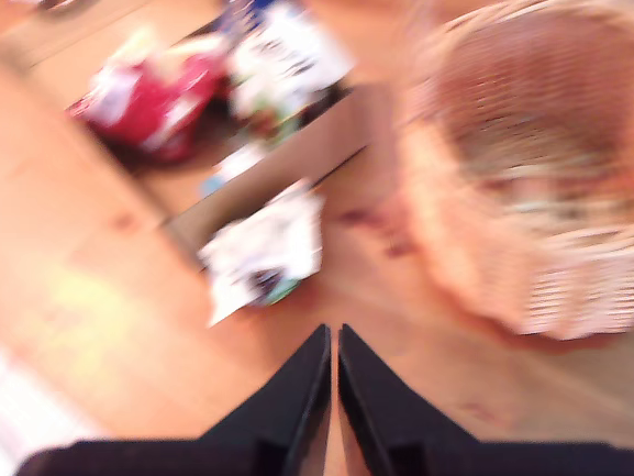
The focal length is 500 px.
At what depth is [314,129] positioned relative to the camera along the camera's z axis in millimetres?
399

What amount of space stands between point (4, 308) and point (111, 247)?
0.097 meters

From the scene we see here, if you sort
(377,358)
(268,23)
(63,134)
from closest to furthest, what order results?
(377,358)
(268,23)
(63,134)

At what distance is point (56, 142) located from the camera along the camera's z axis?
54.7cm

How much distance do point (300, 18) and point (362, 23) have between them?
0.173 metres

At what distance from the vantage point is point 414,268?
1.217 feet

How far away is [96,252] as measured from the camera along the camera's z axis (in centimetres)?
44.3

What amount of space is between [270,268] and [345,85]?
18.5cm

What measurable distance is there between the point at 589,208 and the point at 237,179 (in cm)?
26.2

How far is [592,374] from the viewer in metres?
0.304

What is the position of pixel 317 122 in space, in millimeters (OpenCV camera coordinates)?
(0, -92, 396)

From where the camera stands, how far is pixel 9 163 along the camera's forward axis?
1.776 feet

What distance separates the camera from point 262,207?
1.340 ft

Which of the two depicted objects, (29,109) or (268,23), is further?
(29,109)

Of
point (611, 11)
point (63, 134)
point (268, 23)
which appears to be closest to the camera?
point (611, 11)

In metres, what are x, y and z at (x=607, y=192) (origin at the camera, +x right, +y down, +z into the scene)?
(0.217, -0.034, 0.370)

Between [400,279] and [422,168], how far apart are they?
113 mm

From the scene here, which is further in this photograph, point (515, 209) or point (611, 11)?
point (515, 209)

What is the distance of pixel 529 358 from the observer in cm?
31.7

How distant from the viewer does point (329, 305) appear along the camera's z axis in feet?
1.204

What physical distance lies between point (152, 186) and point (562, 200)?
14.04 inches

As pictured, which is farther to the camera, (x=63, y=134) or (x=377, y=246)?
(x=63, y=134)

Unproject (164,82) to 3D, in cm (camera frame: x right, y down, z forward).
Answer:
(-13.8, -14.0, 45.3)
